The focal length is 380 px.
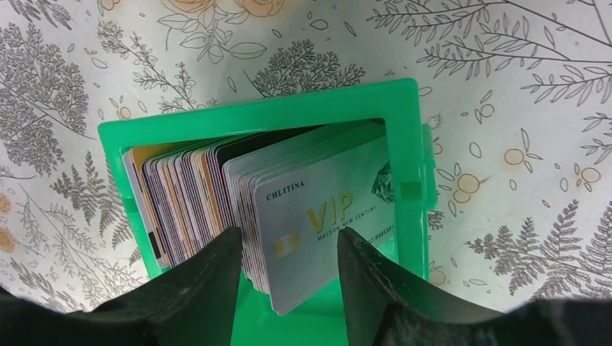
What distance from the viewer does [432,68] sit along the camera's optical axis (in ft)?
0.590

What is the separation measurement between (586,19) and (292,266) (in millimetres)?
154

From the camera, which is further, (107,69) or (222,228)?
(107,69)

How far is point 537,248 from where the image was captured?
198mm

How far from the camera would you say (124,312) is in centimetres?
6.3

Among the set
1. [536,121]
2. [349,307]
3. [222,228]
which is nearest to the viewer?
[349,307]

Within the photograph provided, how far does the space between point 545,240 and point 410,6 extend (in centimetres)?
13.4

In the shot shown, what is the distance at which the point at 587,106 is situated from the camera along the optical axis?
0.556ft

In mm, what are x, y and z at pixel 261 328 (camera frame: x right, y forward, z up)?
(-28, 237, -99)

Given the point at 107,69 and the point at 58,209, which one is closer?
the point at 107,69

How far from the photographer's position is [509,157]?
0.185 metres

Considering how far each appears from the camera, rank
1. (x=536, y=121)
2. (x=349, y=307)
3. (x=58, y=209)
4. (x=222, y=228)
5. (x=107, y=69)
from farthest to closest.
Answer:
(x=58, y=209), (x=107, y=69), (x=536, y=121), (x=222, y=228), (x=349, y=307)

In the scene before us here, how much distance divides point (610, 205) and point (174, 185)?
0.198 meters

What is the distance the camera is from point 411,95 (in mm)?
115

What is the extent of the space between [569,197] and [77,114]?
0.937 feet

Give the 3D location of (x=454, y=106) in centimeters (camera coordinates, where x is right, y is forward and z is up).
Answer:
(7.0, 18.3, 3.1)

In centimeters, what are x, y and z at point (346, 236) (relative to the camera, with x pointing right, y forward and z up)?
(1.4, 13.0, -2.2)

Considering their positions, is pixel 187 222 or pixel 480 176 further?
pixel 480 176

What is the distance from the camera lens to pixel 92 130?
243mm

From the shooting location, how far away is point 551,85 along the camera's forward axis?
170 millimetres

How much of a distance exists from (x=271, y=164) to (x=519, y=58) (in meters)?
0.120

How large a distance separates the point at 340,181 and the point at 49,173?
23.5 cm

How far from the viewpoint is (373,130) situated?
16.1 centimetres
